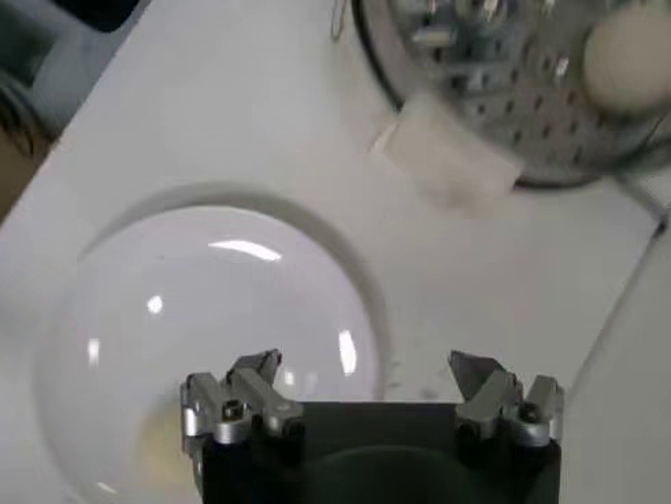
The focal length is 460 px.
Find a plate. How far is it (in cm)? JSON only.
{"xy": [210, 285], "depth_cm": 43.5}
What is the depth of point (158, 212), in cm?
42.8
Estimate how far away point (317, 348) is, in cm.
45.5
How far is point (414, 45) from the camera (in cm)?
31.9
